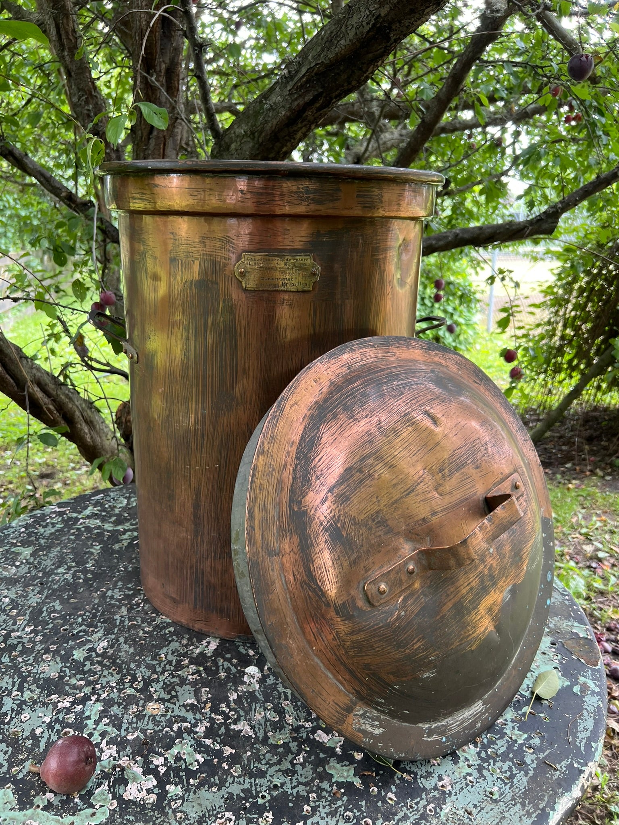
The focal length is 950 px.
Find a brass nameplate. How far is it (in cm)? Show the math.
Position in the image: (277, 272)
Edges: (234, 270), (319, 274)
Apparent span = √((319 - 234)² + (274 - 270)²) = 85 px
Real span ≈ 6.8 cm
Distance from the camera = focal length · real span / apparent span = 950 · 6.8 / 85 = 76.0 cm
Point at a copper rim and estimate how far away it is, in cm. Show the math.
Position in the image: (271, 170)
Edges: (102, 165), (444, 177)
Apparent span = √((444 - 102)² + (177 - 165)²) = 342 px
Real span ≈ 26.4 cm
Distance from the camera = focal length · real span / apparent span = 950 · 26.4 / 342 = 73.3 cm
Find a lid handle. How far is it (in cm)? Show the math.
Position in the image: (455, 552)
Edges: (370, 600), (523, 491)
Apparent span = √((523 - 370)² + (600 - 491)²) = 188 px
Real span ≈ 13.6 cm
Distance from the camera = focal length · real span / apparent span = 950 · 13.6 / 188 = 68.7 cm
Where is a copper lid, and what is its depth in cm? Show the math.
Position in the image: (393, 544)
Edges: (374, 340), (417, 755)
Apparent span = √((417 - 374)² + (755 - 340)²) = 417 px
Real span ≈ 30.9 cm
Distance from the camera = focal length · real span / apparent span = 950 · 30.9 / 417 = 70.4 cm
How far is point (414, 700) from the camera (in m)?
0.69
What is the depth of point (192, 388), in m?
0.81
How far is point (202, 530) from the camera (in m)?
0.84
